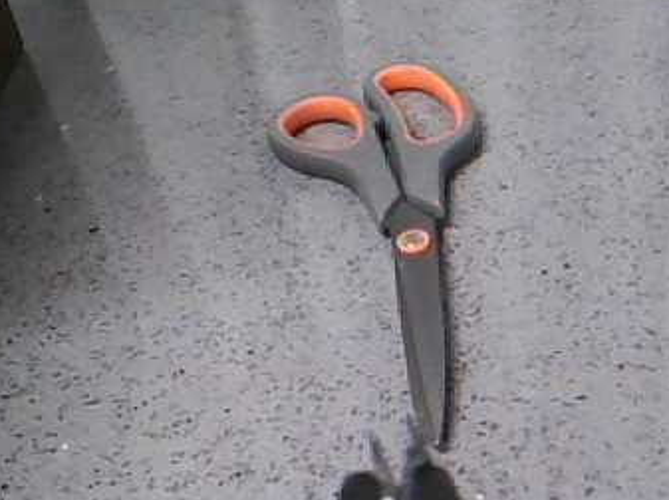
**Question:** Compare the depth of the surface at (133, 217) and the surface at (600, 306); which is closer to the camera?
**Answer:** the surface at (600, 306)

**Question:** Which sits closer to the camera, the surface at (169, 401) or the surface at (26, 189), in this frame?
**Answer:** the surface at (169, 401)

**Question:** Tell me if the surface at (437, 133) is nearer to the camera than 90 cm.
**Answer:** yes

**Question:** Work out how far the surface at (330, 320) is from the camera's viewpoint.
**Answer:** 30.0 cm

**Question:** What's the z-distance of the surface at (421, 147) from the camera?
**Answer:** 35.0 cm

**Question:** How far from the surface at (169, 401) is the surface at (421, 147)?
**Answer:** 13.1 cm

